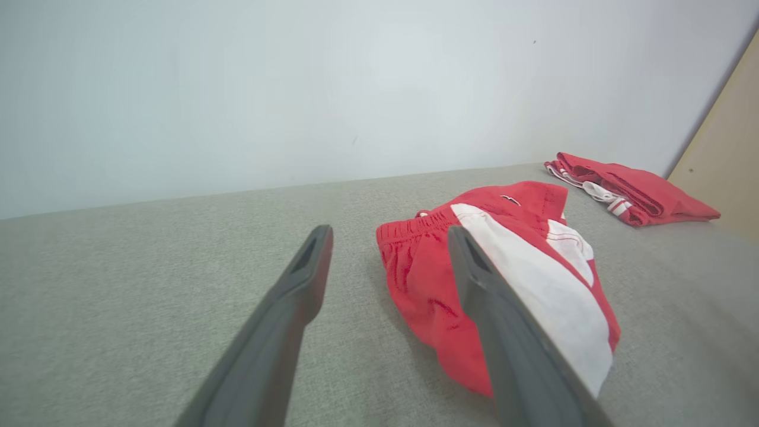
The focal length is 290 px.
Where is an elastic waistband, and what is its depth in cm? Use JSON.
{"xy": [399, 230], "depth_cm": 21.1}
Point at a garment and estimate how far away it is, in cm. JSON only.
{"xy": [538, 252], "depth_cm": 16.8}
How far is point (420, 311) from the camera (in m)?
0.184
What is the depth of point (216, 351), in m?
0.176
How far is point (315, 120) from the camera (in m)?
0.511
